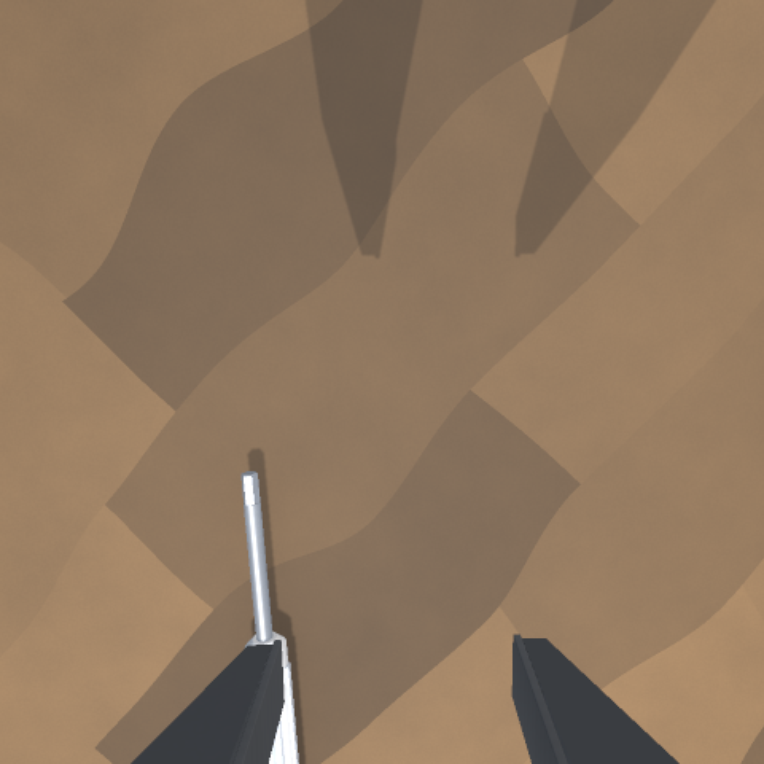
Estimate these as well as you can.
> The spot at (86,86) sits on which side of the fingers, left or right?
Left
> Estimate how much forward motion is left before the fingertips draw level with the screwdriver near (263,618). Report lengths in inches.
Approx. 3.8 inches
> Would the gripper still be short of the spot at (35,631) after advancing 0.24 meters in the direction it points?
Nope
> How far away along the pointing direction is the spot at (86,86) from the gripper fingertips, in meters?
Approx. 0.107 meters
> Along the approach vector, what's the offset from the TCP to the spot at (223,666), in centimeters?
Approx. 10.6 centimeters
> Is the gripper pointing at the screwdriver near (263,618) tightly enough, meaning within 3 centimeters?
Nope
